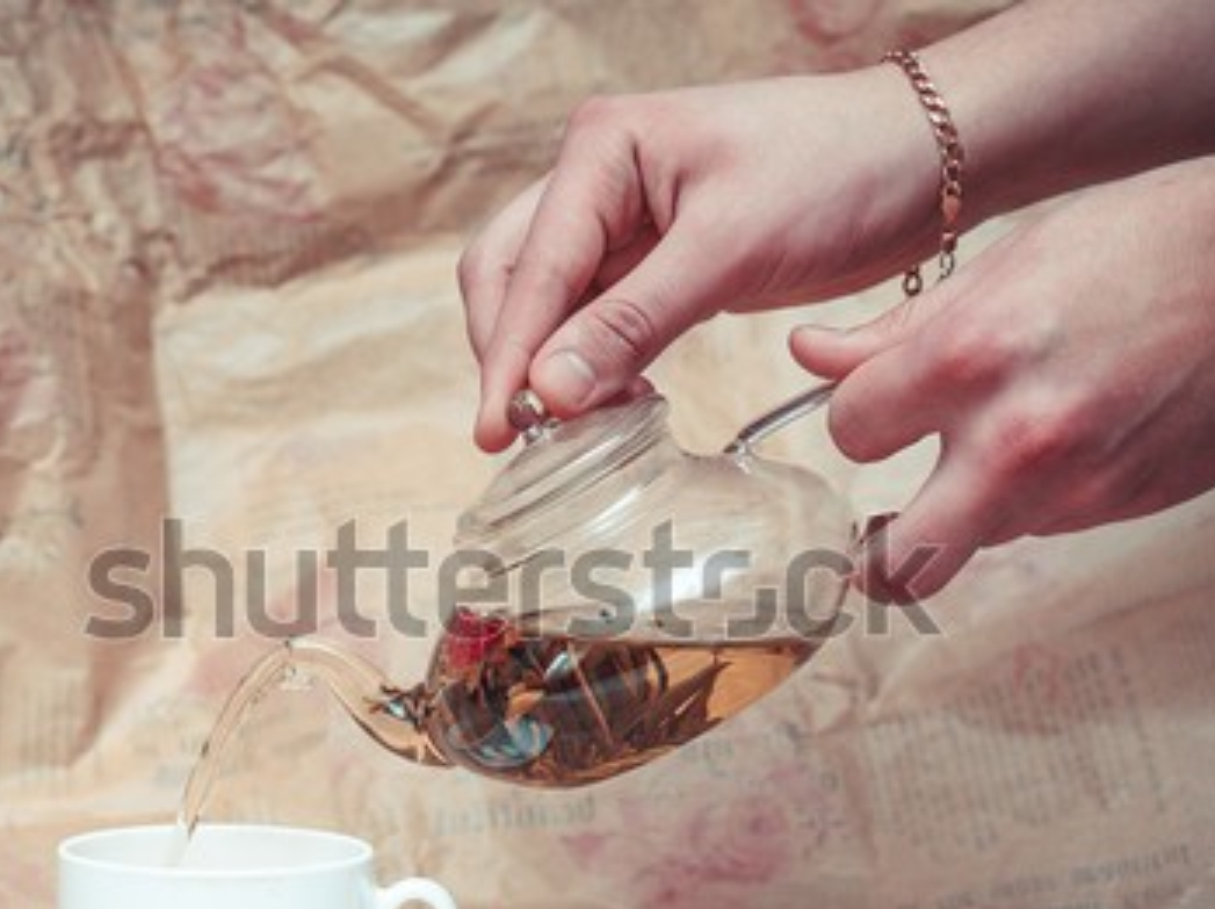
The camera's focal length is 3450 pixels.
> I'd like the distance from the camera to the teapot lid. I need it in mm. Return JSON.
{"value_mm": 900}
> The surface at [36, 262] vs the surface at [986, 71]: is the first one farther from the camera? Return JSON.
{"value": true}
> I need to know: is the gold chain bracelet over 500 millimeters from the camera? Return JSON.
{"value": true}
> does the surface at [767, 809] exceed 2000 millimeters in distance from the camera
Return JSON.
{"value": false}
